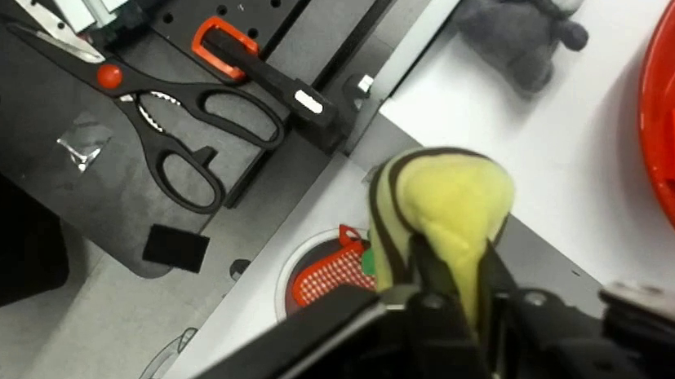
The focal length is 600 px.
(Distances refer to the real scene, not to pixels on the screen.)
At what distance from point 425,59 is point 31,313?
102.6 cm

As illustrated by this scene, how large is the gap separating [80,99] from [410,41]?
246 millimetres

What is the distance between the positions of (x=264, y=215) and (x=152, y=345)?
12.37 inches

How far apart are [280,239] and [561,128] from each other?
1.378ft

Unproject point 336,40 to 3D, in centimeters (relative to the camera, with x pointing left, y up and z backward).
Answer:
(0.0, 10.0, -40.5)

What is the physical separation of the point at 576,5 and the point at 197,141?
0.253m

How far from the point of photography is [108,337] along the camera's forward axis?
1080 millimetres

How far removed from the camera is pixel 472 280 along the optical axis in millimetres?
149

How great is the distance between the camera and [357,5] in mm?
406

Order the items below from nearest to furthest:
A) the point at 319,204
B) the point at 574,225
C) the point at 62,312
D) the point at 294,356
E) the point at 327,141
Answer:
the point at 294,356 < the point at 574,225 < the point at 327,141 < the point at 319,204 < the point at 62,312

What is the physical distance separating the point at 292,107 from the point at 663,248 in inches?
8.57

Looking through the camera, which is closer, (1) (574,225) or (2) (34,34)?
(1) (574,225)

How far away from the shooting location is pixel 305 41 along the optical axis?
0.405 m

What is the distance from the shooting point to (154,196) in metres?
0.407

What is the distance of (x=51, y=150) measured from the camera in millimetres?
403

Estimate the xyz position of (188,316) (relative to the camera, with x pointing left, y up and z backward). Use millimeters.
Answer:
(269, -231, -1081)

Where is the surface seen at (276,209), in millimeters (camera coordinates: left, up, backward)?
(110, -36, -1079)

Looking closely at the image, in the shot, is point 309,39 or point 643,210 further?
point 309,39

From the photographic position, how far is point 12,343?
1.079 metres

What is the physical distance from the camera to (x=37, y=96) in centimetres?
40.3

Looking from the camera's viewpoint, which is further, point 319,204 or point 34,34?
point 319,204

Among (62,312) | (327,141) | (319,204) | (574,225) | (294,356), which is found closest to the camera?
(294,356)

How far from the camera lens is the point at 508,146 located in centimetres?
28.6
